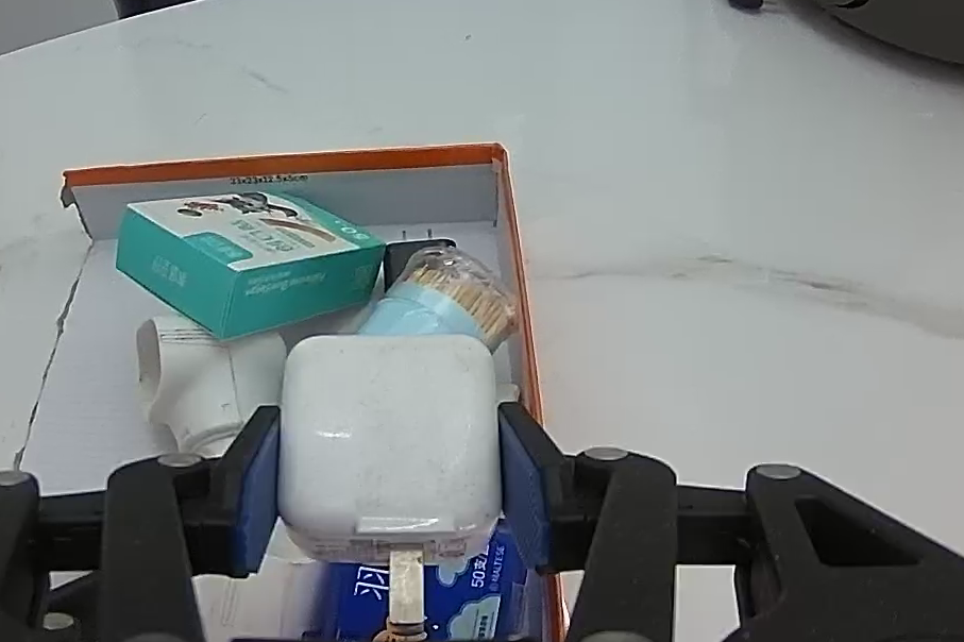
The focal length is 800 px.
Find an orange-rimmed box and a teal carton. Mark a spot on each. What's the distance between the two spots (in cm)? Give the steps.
Orange-rimmed box: at (393, 191), depth ≈ 39.4 cm
Teal carton: at (240, 263), depth ≈ 29.1 cm
Difference across the image ≈ 6.6 cm
Depth difference = 39.4 - 29.1 = 10.3 cm
Total distance = √(difference across the image² + depth difference²) = √(6.6² + 10.3²) = 12.2 cm
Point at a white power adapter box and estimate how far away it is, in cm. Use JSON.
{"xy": [388, 426], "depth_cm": 12.8}
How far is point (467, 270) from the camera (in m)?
0.290
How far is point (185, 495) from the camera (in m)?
0.100
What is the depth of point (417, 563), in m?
0.118
